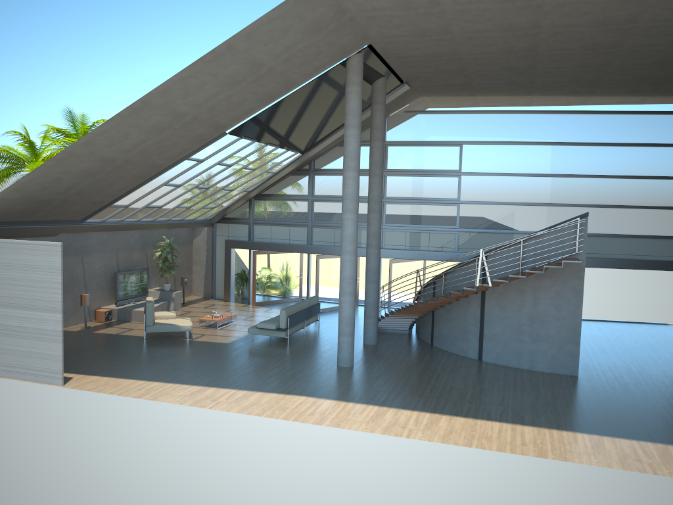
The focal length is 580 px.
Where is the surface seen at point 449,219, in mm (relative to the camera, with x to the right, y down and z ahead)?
(3613, -1058, 18575)

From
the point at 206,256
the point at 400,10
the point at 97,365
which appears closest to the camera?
the point at 400,10

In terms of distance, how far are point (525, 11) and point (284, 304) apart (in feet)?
44.5

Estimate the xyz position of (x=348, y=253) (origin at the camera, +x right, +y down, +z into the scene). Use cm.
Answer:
(26, 2, 1295)

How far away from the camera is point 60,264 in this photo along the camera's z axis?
11.0 m

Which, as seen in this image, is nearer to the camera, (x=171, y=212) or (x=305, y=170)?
(x=171, y=212)

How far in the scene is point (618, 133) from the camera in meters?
17.6

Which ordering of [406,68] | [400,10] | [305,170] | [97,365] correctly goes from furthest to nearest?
[305,170], [406,68], [97,365], [400,10]

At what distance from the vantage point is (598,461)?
8.51m

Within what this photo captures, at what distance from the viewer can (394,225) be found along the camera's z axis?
62.4 ft

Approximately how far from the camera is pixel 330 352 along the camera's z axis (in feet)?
47.4

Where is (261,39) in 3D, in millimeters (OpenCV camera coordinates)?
(-1310, -3713, 10146)

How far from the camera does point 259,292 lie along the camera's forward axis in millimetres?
20786

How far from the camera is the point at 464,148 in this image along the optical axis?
18311mm

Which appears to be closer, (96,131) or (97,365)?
(96,131)

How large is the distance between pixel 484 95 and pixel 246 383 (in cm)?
1150

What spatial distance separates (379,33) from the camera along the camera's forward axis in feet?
38.7

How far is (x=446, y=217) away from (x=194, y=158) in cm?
832

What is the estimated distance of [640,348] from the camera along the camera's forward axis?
15819mm

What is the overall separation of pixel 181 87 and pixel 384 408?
6.84m

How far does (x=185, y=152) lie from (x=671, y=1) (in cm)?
1015

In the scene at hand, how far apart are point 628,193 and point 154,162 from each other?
13743mm

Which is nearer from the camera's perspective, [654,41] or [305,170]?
[654,41]
